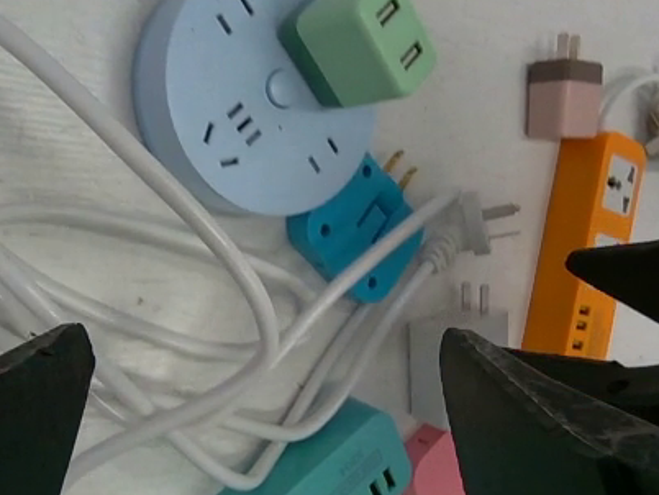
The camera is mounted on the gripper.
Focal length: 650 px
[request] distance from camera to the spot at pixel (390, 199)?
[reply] 12.4 inches.
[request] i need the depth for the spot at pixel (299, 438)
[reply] 11.5 inches.
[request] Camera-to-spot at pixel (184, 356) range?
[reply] 10.6 inches.
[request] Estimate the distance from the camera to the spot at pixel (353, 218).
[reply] 11.8 inches.
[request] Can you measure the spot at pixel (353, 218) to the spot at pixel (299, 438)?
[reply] 4.1 inches.
